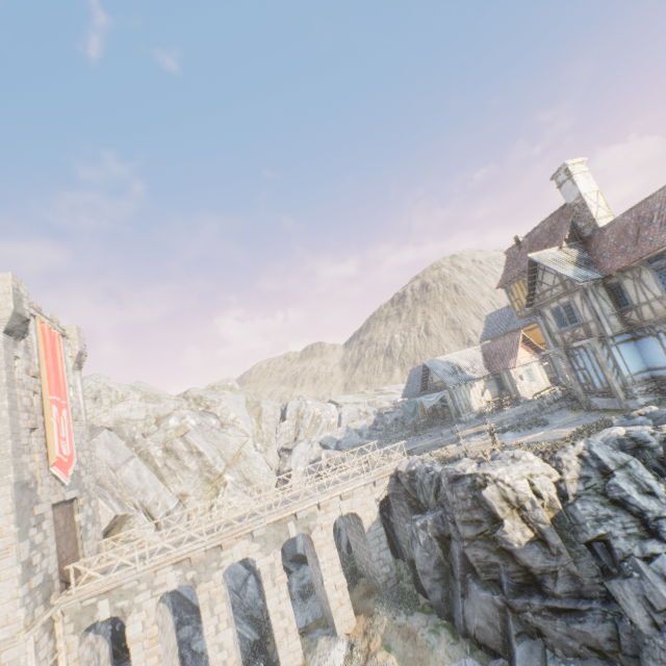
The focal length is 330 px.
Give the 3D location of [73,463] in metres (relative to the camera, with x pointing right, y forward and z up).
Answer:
(-14.53, 18.64, -7.31)

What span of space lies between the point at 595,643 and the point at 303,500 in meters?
13.2

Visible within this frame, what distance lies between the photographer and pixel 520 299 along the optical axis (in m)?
25.7

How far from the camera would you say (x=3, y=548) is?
502 inches

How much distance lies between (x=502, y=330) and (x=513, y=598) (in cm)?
2955

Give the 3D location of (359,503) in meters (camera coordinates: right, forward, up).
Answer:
(1.56, 19.55, -9.99)

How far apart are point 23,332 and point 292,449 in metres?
26.6

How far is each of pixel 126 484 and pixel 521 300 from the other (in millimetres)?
33560

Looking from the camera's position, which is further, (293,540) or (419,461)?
(293,540)

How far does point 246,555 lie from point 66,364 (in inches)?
624

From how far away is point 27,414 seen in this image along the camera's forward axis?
15.4 metres

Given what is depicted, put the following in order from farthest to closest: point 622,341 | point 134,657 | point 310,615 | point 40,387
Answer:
1. point 310,615
2. point 622,341
3. point 40,387
4. point 134,657

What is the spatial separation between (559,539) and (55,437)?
2303cm

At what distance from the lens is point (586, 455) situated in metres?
12.8

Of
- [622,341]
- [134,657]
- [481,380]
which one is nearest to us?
[134,657]

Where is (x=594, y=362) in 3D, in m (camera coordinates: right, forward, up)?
(15.12, 19.23, -1.71)

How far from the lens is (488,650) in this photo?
13.7m

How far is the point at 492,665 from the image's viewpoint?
13.0 m

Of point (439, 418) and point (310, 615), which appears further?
point (439, 418)

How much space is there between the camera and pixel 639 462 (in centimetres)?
1230

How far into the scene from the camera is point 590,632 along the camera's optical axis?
11.0 m

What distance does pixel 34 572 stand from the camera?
1352 centimetres

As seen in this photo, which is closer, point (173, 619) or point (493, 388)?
point (173, 619)
